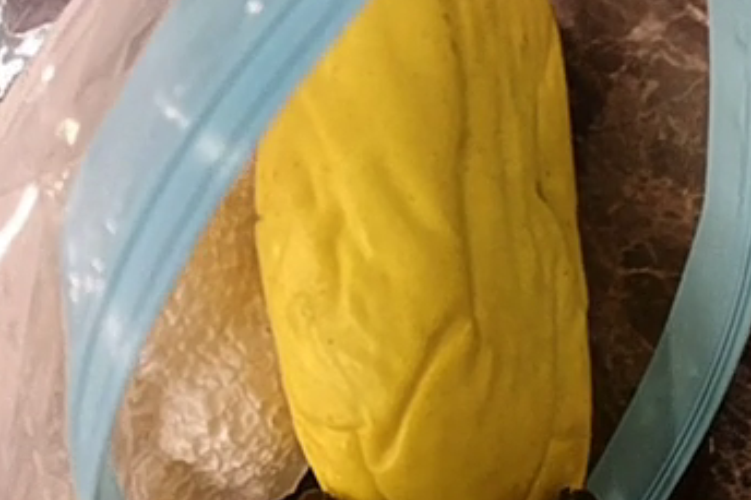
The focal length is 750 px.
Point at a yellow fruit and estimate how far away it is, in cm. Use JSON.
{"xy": [418, 247], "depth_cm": 8.7}
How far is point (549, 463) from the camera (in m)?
0.092
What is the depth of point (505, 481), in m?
0.089
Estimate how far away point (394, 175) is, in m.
0.088
